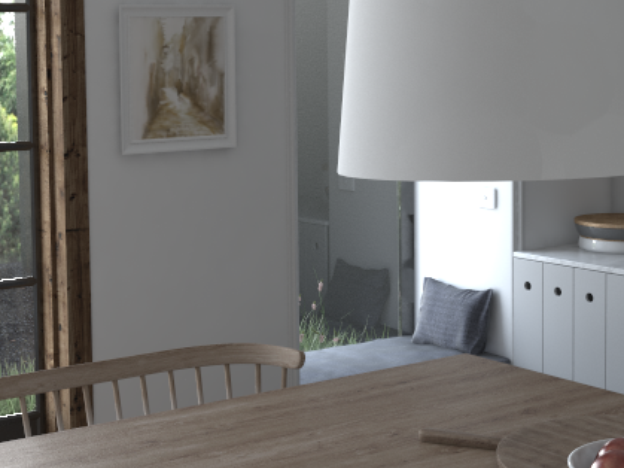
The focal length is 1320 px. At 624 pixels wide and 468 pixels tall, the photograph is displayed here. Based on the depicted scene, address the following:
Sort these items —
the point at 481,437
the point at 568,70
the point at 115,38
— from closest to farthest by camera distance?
the point at 568,70, the point at 481,437, the point at 115,38

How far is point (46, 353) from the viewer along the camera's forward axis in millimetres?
4184

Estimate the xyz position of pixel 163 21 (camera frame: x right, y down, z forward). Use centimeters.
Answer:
(-48, -68, 415)

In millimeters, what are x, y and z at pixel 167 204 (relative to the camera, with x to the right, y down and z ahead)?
(-469, -94, 4258)

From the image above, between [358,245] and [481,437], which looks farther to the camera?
[358,245]

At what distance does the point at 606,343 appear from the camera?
193 inches

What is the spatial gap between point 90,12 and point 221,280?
101 centimetres

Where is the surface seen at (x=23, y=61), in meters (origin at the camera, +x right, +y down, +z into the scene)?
(-0.91, -0.54, 4.05)

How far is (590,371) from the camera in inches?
196

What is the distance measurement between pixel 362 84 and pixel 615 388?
3418mm

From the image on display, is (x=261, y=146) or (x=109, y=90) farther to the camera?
(x=261, y=146)

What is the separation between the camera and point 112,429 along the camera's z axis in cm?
285

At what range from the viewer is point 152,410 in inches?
170

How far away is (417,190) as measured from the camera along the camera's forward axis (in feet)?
18.6

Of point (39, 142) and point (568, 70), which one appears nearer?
point (568, 70)

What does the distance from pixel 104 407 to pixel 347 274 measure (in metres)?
1.59

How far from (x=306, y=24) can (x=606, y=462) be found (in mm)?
3429

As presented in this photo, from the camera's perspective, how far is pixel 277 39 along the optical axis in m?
4.45

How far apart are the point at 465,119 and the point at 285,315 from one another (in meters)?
3.02

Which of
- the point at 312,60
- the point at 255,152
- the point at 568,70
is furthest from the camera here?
the point at 312,60

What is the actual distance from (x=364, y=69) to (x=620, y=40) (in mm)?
322

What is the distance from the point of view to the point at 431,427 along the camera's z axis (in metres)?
2.87

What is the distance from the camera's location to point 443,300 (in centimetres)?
545
